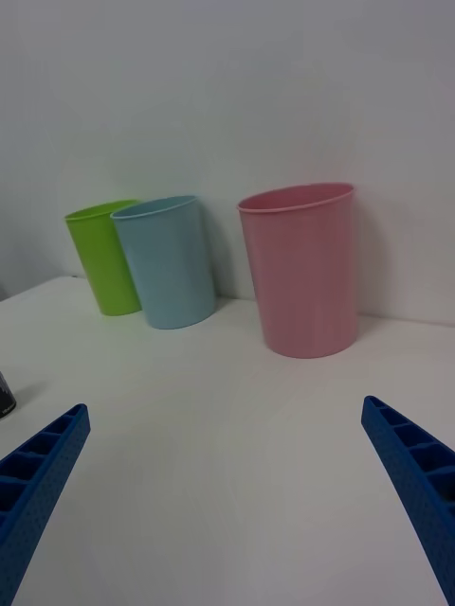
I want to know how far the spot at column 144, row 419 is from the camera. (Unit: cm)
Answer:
48.2 cm
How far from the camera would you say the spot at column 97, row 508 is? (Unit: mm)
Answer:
382 mm
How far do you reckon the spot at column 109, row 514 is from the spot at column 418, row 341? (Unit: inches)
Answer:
17.3 in
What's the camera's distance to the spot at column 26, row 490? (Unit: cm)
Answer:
10.7 cm
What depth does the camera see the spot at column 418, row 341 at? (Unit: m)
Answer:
0.509 m
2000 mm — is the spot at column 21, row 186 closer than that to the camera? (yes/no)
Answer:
Yes
